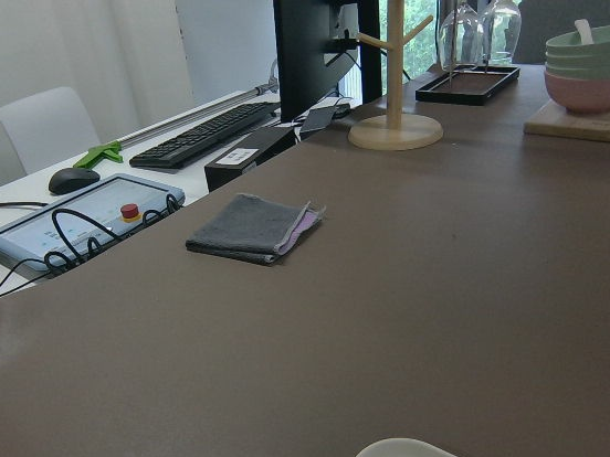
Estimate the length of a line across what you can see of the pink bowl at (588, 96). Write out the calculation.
Physical size ~ 4.8 cm
Edges: (579, 111), (582, 79)
Size in the image = sqrt((582 - 579)**2 + (111 - 79)**2) = 32 px
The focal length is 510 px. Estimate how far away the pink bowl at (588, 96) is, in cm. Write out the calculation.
Distance = focal length * physical size / size in the image = 510 * 4.8 / 32 = 76.5 cm
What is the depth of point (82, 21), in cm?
235.4
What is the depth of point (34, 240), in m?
0.846
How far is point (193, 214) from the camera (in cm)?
67.8
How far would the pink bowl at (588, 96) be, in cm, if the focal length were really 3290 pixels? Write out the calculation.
Distance = focal length * physical size / size in the image = 3290 * 4.8 / 32 = 493.5 cm
